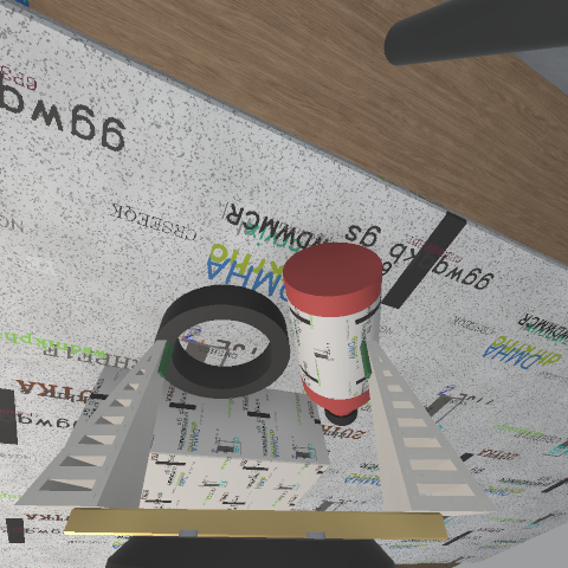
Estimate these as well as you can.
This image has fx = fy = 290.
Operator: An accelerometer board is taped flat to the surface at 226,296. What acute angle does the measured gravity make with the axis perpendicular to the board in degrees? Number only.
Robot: 90
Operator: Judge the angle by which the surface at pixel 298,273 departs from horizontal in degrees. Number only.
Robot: 90
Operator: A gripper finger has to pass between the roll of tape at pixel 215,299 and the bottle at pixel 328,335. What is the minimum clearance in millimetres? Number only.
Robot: 5
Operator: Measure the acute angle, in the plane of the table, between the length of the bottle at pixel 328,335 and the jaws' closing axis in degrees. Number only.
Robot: 82
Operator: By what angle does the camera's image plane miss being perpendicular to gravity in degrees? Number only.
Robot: 35
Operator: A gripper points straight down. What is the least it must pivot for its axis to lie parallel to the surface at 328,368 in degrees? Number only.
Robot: 66
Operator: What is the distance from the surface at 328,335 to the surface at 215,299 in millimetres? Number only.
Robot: 79
